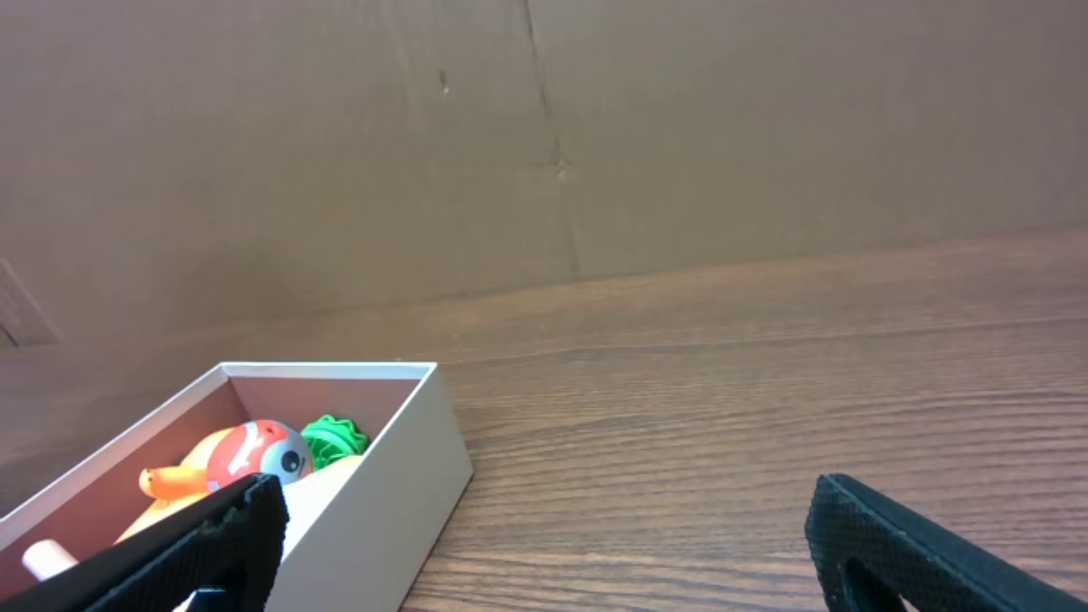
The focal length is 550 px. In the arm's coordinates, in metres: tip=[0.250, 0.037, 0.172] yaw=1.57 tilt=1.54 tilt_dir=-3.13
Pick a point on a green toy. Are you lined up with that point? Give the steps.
Green toy: at (334, 436)
Where the gripper would land if it went straight down: below the picture
Gap right in the picture ≈ -0.172 m
Gap up in the picture ≈ 0.223 m
Picture right, in the arm's axes = (cos(yaw), sin(yaw)) = (cos(1.57), sin(1.57)) = (0.001, 1.000)
Picture up, in the arm's axes = (-sin(yaw), cos(yaw)) = (-1.000, 0.001)
Move = gap right · picture right + gap up · picture up = -0.172 · (0.001, 1.000) + 0.223 · (-1.000, 0.001) = (-0.223, -0.172) m
Goal = tip + move = (0.250, 0.037) + (-0.223, -0.172) = (0.027, -0.135) m
Distance to move = √((-0.223)² + (-0.172)²) = 0.282 m
Lined up (within 0.02 m)? 0.282 ≥ 0.02, so no
